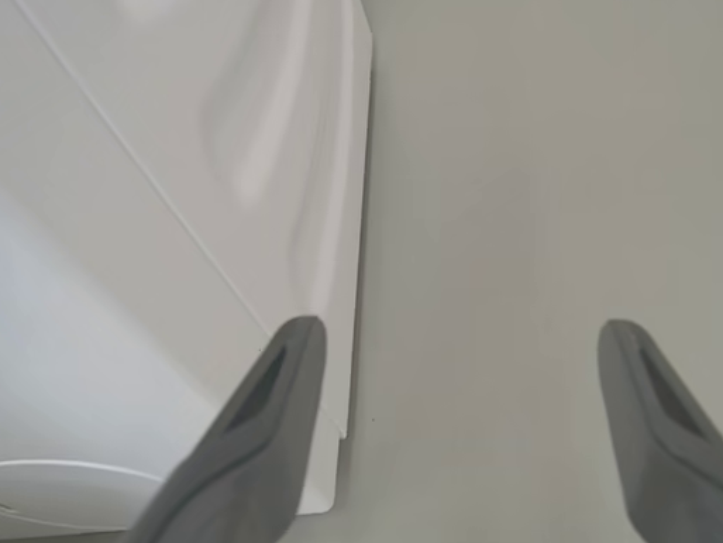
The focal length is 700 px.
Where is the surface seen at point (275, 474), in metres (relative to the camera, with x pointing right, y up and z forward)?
(-0.011, -0.025, 0.086)

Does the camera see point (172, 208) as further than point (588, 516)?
No

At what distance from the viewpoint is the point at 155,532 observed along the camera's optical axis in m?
0.07

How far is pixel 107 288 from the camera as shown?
0.729 feet

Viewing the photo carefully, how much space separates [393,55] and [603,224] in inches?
11.44

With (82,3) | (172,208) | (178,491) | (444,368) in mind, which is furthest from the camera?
(444,368)

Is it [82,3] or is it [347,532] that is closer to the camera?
[82,3]

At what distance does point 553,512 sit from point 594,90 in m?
0.36

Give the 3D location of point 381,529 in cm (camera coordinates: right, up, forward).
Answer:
(1.1, -15.3, 41.0)

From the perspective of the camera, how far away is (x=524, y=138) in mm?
560

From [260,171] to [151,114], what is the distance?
0.313ft

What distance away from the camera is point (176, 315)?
25.7 cm

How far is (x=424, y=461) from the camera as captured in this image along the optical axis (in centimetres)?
42.6

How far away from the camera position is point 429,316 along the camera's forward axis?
486 mm

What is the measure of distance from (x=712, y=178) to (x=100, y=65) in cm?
42.2

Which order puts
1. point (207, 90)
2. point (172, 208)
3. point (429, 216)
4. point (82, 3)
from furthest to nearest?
point (429, 216) > point (207, 90) > point (172, 208) > point (82, 3)

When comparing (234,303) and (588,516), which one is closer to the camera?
(234,303)

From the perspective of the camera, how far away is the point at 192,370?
0.27m

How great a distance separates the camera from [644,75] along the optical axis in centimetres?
56.4

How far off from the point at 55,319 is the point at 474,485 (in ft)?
0.87

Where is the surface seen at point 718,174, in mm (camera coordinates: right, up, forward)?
(260, 72, 483)

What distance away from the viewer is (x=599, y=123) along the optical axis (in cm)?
54.7

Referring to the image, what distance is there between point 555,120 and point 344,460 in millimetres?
322
